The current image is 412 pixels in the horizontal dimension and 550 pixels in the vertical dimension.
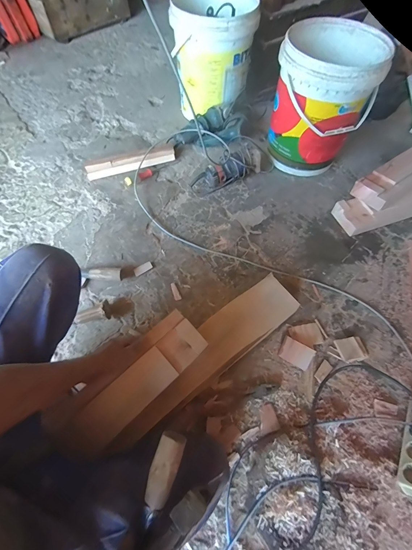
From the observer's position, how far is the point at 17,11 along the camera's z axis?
4.776ft

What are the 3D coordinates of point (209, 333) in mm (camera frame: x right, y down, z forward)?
(9, 144, 682)

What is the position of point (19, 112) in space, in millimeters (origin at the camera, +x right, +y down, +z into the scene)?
(-821, -717, 1223)

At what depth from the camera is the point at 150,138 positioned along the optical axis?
116.8 centimetres

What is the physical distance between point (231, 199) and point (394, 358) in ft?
2.240

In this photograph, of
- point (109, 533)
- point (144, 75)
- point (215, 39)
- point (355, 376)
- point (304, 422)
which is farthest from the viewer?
point (144, 75)

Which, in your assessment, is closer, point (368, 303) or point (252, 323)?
point (252, 323)

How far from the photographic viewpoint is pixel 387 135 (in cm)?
116.0

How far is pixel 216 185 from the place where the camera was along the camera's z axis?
101.1 centimetres

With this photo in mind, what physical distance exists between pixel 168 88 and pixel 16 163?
0.751 meters

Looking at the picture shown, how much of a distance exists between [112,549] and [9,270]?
42.8 centimetres

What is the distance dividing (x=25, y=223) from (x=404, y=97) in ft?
5.057

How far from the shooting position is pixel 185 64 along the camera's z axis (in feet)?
3.334

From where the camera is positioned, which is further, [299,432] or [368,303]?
[368,303]

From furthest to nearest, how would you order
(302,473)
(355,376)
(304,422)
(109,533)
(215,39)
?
(215,39)
(355,376)
(304,422)
(302,473)
(109,533)

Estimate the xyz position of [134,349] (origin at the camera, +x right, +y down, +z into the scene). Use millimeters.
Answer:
(-150, 155, 580)

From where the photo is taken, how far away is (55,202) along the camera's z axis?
3.180 feet

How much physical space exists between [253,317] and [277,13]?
1154 millimetres

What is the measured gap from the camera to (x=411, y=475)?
0.550 metres

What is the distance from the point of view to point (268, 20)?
1.046m

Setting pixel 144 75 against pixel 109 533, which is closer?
pixel 109 533

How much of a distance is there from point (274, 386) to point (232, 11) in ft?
3.930

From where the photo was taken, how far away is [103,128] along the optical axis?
3.887 feet
